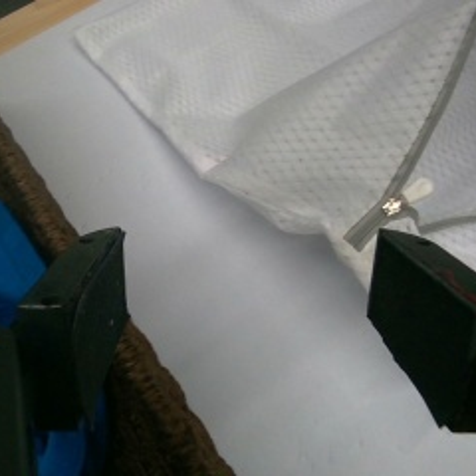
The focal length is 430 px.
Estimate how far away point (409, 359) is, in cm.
8.5
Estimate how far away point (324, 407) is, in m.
0.229
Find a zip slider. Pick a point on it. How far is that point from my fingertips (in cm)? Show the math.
Where the fingertips would meet: pixel (245, 267), depth ≈ 11.4 cm
Zip slider: pixel (417, 191), depth ≈ 21.5 cm
Forward = object depth - fingertip depth = 21.5 - 11.4 = 10.1 cm
Right of the fingertips ≈ 9.5 cm
Down from the fingertips ≈ -3.1 cm
Distance = √(forward² + right² + down²) = √(10.1² + 9.5² + (-3.1)²) = 14.2 cm
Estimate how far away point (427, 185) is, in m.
0.217
